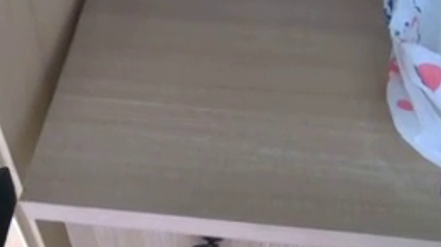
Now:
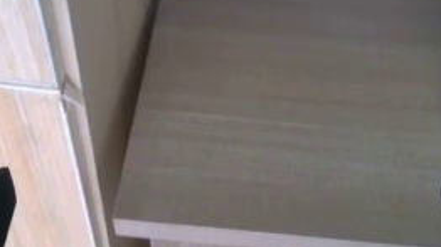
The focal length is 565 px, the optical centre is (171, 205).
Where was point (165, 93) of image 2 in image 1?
[85, 79]
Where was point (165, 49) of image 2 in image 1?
[90, 36]
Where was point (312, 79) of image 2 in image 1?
[232, 66]
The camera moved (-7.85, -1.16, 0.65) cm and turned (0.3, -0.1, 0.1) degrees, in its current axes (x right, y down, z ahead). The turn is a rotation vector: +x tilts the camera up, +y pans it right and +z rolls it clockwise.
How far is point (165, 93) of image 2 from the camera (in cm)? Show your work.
In image 1: (85, 79)
Lens distortion: small
Corrected for the turn = (85, 79) rotated by (-0.3, 0.1, -0.1) degrees = (86, 82)
Parallax in x = 86 − 165 = -79 px
Pixels from centre = 86 − 171 = -85 px
Depth = (focal length × move right − pixels from centre × move ahead) / parallax = (565 × (-7.85) − (-85) × 0.65) / (-79) = (-4435.25 − (-55.25)) / (-79) = -4380 / (-79) = 55.4 cm
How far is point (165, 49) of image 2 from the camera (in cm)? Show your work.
In image 1: (90, 36)
Lens distortion: small
Corrected for the turn = (90, 36) rotated by (-0.3, 0.1, -0.1) degrees = (91, 39)
Parallax in x = 91 − 165 = -74 px
Pixels from centre = 91 − 171 = -80 px
Depth = (focal length × move right − pixels from centre × move ahead) / parallax = (565 × (-7.85) − (-80) × 0.65) / (-74) = (-4435.25 − (-52)) / (-74) = -4383.25 / (-74) = 59.2 cm
